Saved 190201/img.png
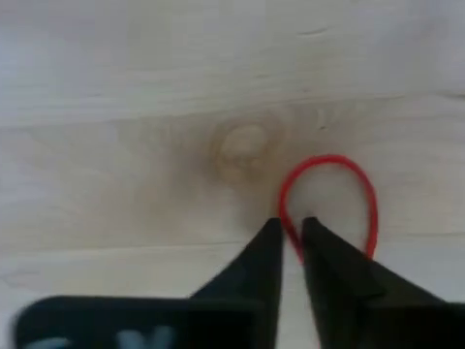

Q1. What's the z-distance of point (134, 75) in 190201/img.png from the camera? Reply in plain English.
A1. Point (134, 75) in 190201/img.png appears at a camera distance of 9.2 centimeters.

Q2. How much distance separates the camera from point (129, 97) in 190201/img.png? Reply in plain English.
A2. The distance between the lens and point (129, 97) in 190201/img.png is 9.5 centimeters.

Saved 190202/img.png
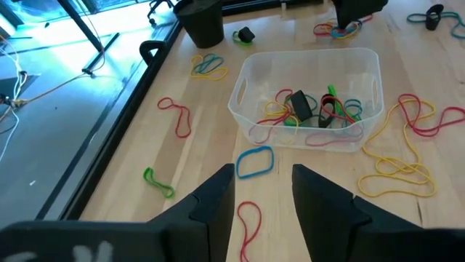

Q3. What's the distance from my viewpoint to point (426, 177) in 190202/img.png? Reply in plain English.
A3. Point (426, 177) in 190202/img.png has a depth from the camera of 28.6 centimeters.

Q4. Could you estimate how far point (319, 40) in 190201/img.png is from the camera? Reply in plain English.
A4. The depth of point (319, 40) in 190201/img.png is 8.3 centimeters.

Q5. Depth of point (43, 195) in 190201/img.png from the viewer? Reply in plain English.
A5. Point (43, 195) in 190201/img.png sits 10.9 centimeters from the camera.

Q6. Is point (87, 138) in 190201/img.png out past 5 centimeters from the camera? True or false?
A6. true

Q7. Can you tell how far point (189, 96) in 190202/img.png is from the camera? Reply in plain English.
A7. The camera is separated from point (189, 96) in 190202/img.png by 49.7 centimeters.

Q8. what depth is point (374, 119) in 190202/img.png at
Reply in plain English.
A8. Relative to the camera, point (374, 119) in 190202/img.png sits at a depth of 26.8 centimeters.

